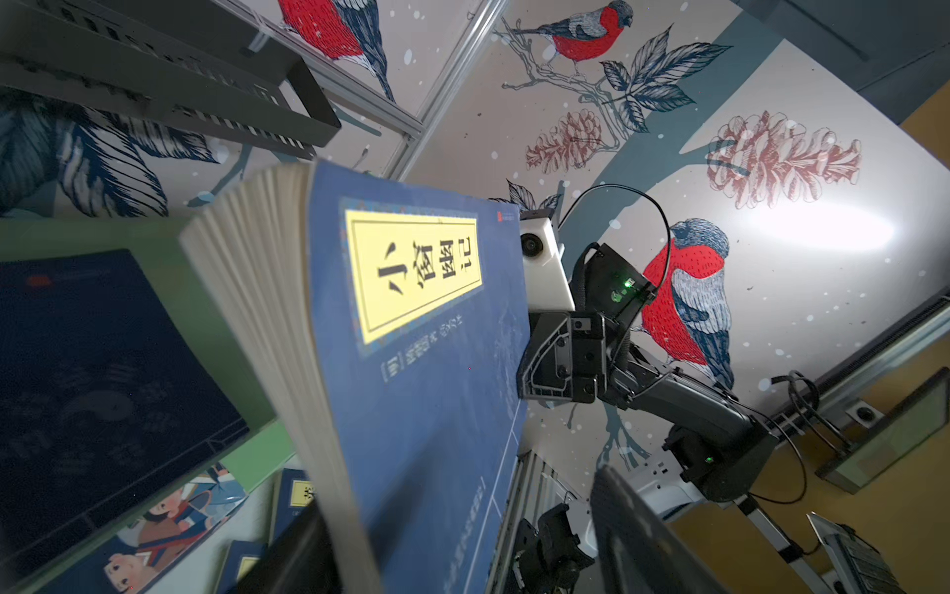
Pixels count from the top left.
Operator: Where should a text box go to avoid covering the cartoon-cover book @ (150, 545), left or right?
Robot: Right.
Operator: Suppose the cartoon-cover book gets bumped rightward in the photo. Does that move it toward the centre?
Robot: Yes.
